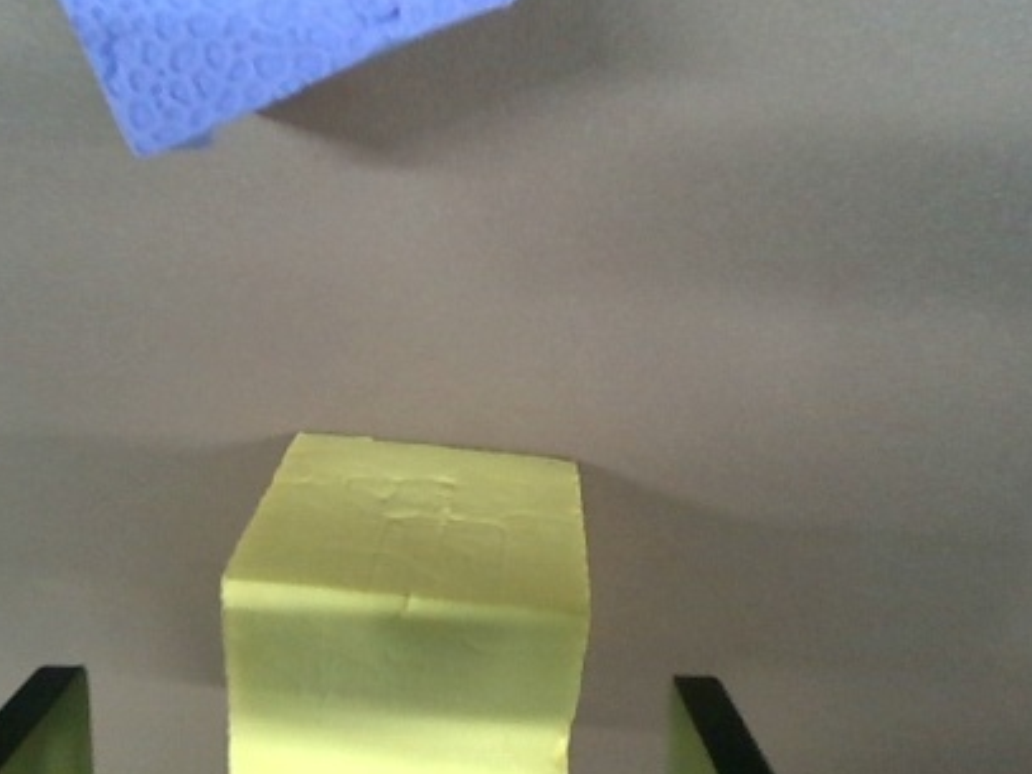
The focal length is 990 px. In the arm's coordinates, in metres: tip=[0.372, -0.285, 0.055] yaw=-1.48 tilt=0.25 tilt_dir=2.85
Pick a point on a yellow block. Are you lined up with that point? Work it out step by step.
Yellow block: pixel (406, 686)
Going straight down, the gripper lands at: (383, 707)
Offset right in the picture ≈ 0.004 m
Offset up in the picture ≈ 0.005 m
Picture right, in the arm's axes = (cos(yaw), sin(yaw)) = (cos(-1.48), sin(-1.48)) = (0.091, -0.996)
Picture up, in the arm's axes = (-sin(yaw), cos(yaw)) = (0.996, 0.091)
Move = offset right × picture right + offset up × picture up = 0.004 × (0.091, -0.996) + 0.005 × (0.996, 0.091) = (0.005, -0.004) m
Target = tip + move = (0.372, -0.285) + (0.005, -0.004) = (0.377, -0.289) m
Length of the move = √(0.005² + (-0.004)²) = 0.006 m
Lined up (within 0.02 m)? 0.006 < 0.02, so yes
